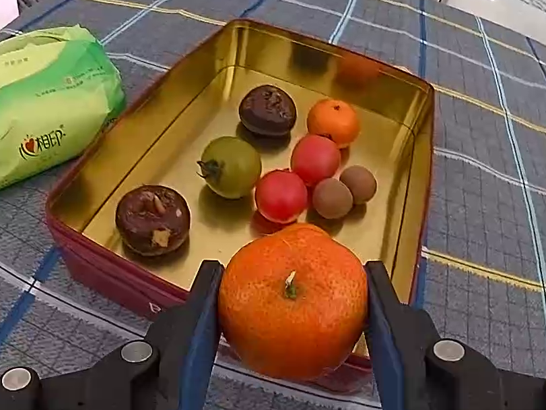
Taking max over x of the image's centre point and the dark brown round fruit at (x=152, y=214), which would be picked, the object or the centre?

the centre

Relative to the green packet at (x=25, y=105), does the large orange mandarin at (x=294, y=290) belong to the background or the foreground of the shot?

the foreground

Which word wrongly describes where the green packet at (x=25, y=105) is relative to the large orange mandarin at (x=294, y=290), left or right?

right

Should someone behind the camera, looking the same way, grab the green packet at (x=25, y=105) with their left or right hand if they want to reach across their body?

right

From the camera's view, is it untrue that the large orange mandarin at (x=294, y=290) is not to the left of the dark brown round fruit at (x=152, y=214)?

no

